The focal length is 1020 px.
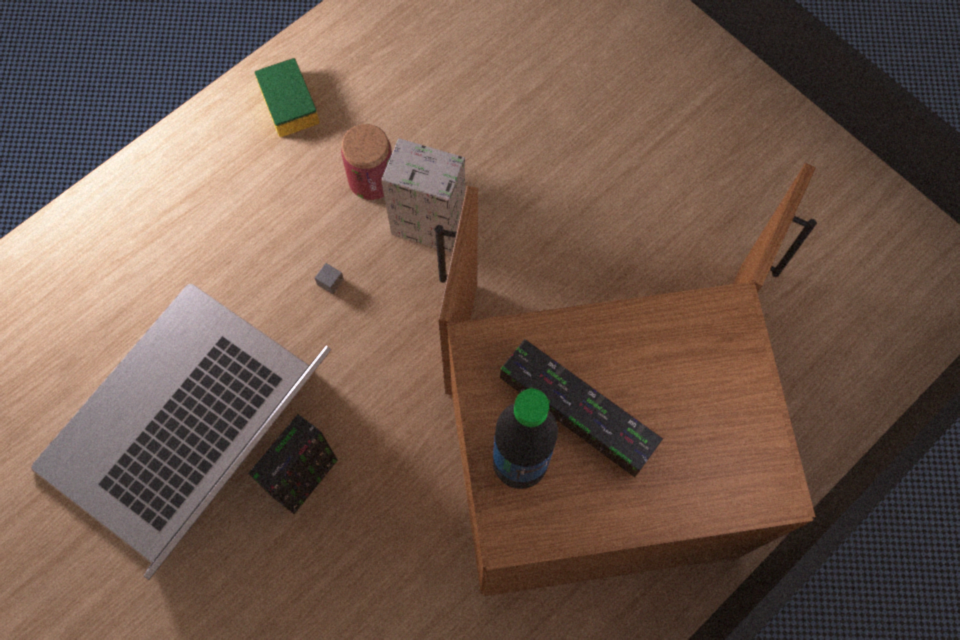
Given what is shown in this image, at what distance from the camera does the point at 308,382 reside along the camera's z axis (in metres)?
1.465

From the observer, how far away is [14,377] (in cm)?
146.5

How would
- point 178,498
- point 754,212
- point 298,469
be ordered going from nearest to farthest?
point 298,469
point 178,498
point 754,212

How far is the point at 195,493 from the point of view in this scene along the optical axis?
1398 mm

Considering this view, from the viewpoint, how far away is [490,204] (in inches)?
61.56

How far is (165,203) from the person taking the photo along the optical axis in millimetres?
1561

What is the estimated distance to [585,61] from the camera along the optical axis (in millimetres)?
1652

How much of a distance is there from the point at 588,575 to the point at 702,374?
1.073ft

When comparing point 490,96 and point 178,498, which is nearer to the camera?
point 178,498

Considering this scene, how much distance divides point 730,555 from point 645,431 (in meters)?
0.350

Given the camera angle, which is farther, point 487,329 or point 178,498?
point 178,498

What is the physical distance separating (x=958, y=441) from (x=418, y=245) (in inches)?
57.07

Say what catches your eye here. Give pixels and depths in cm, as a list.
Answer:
- jar (366,160): 146.1 cm
- sponge (287,97): 157.9 cm

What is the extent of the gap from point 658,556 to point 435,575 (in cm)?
32.4

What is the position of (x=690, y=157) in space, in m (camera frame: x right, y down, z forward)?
(0.328, -0.253, 1.594)

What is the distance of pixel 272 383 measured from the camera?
4.759 feet

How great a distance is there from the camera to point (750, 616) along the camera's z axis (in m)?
1.104

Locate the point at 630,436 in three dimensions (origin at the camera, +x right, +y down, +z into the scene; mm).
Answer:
(159, 123, 1082)
